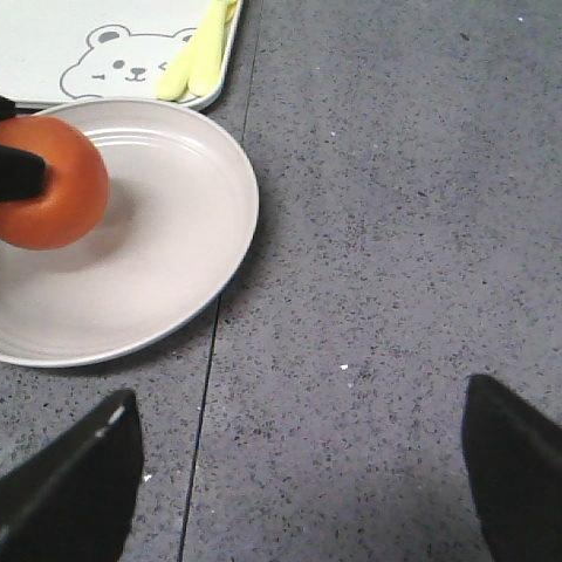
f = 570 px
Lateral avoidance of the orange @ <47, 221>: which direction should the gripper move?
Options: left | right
right
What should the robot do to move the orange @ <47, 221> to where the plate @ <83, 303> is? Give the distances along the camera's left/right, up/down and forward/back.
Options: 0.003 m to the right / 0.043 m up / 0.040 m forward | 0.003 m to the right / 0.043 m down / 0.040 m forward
0.003 m to the right / 0.043 m down / 0.040 m forward
